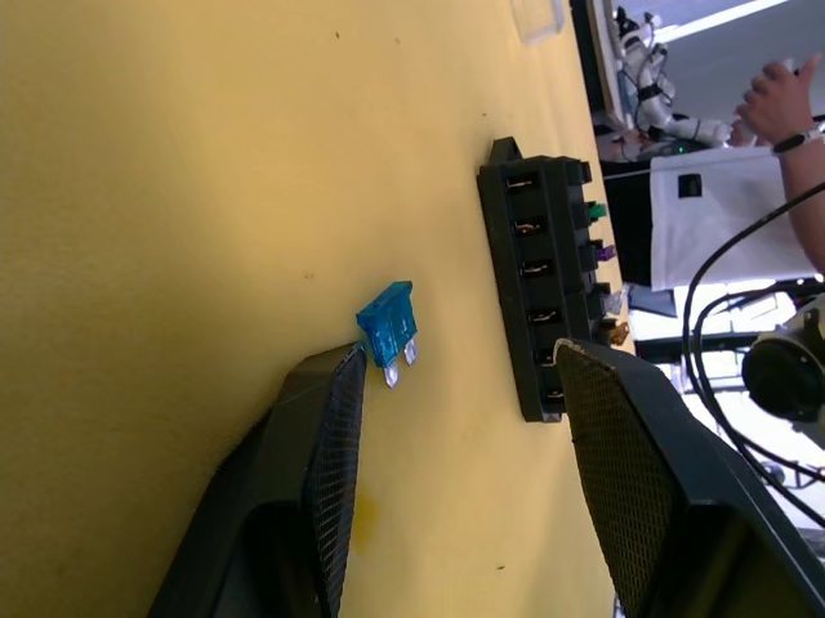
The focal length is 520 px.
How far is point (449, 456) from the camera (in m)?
0.126
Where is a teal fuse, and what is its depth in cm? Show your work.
Location: (388, 326)
Opposite edges: (383, 292), (394, 386)
Apparent span = √((394 - 383)² + (386 - 292)²) = 95 px
Real span ≈ 2.0 cm
Depth = focal length · real span / apparent span = 520 · 2.0 / 95 = 10.9 cm
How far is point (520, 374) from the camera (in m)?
0.180
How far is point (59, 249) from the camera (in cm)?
5.6
